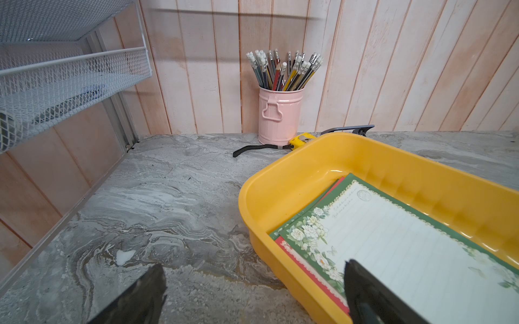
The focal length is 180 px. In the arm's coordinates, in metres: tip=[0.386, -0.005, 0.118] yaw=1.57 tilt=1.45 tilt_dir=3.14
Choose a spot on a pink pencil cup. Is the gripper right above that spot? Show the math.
Pink pencil cup: pixel (279, 115)
Where the gripper would land: below the picture
Error right in the picture ≈ 0.048 m
Error up in the picture ≈ 0.296 m
Picture right, in the arm's axes = (cos(yaw), sin(yaw)) = (cos(1.57), sin(1.57)) = (0.001, 1.000)
Picture up, in the arm's axes = (-sin(yaw), cos(yaw)) = (-1.000, 0.001)
Move = error right × picture right + error up × picture up = 0.048 × (0.001, 1.000) + 0.296 × (-1.000, 0.001) = (-0.296, 0.048) m
New position = tip + move = (0.386, -0.005) + (-0.296, 0.048) = (0.090, 0.043) m
Length of the move = √((-0.296)² + 0.048²) = 0.300 m
Lined up (within 0.02 m)? 0.300 ≥ 0.02, so no
